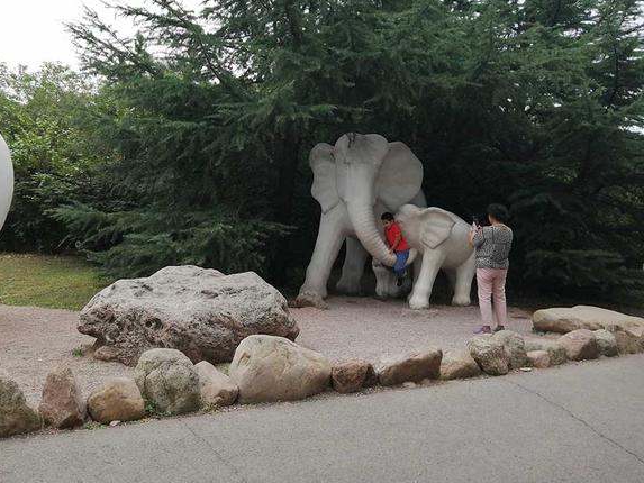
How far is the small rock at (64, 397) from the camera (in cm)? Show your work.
Edges: (63, 366), (63, 429)
Real size ≈ 30.7 cm
Size in the image = 429 - 366 = 63 px
Focal length ≈ 640 px
Distance = focal length * real size / size in the image = 640 * 30.7 / 63 = 311.9 cm
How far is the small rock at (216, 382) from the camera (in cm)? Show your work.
Edges: (208, 361), (208, 409)
Real size ≈ 26.3 cm
Size in the image = 409 - 361 = 48 px
Distance = focal length * real size / size in the image = 640 * 26.3 / 48 = 350.7 cm
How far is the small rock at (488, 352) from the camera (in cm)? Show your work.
Edges: (477, 335), (503, 375)
Real size ≈ 32.4 cm
Size in the image = sqrt((503 - 477)^2 + (375 - 335)^2) = 48 px
Distance = focal length * real size / size in the image = 640 * 32.4 / 48 = 432.0 cm
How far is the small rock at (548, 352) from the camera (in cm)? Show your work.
Edges: (527, 355), (567, 355)
Real size ≈ 30.0 cm
Size in the image = 567 - 527 = 40 px
Distance = focal length * real size / size in the image = 640 * 30.0 / 40 = 480.0 cm
